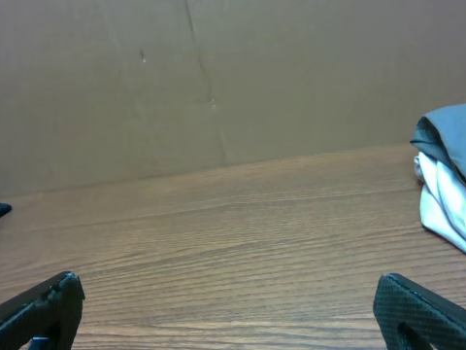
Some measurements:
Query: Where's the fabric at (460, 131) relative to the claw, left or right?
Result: I'm going with right.
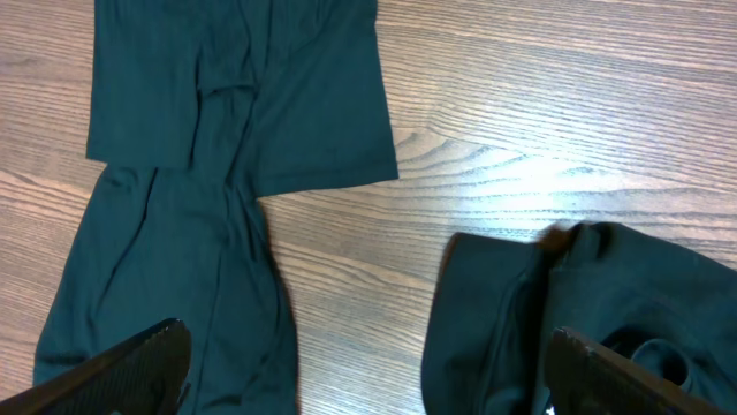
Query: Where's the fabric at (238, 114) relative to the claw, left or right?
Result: I'm going with left.
